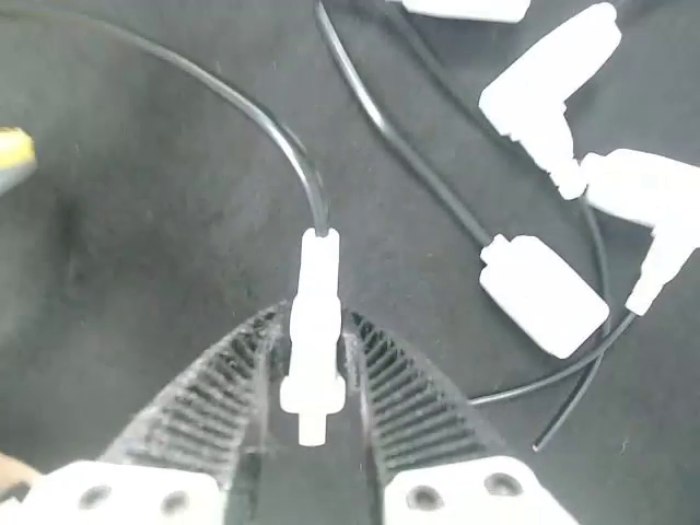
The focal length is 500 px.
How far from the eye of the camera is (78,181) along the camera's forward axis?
23.0cm

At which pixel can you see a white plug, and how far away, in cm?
(315, 318), 11.9 cm

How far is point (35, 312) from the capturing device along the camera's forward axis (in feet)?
0.77

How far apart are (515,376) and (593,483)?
0.208 feet

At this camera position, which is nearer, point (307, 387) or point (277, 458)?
point (307, 387)

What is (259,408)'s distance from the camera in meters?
0.10

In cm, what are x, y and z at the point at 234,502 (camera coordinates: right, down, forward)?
(-1.7, 3.9, 8.0)

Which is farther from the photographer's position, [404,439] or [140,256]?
[140,256]

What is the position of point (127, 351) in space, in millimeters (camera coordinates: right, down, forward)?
(-102, 46, 236)

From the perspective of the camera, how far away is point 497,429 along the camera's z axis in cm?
23.4

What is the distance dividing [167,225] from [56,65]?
8.8cm

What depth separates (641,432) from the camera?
232 millimetres

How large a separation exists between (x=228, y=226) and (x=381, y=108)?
3.47 inches

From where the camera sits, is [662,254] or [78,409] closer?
[662,254]

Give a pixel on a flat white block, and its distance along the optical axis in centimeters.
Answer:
(543, 293), 20.7 centimeters

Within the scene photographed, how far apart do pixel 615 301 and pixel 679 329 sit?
0.03 m

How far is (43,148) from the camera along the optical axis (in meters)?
0.23

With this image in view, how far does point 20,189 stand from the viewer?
231mm

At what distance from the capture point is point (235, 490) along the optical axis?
0.08 metres
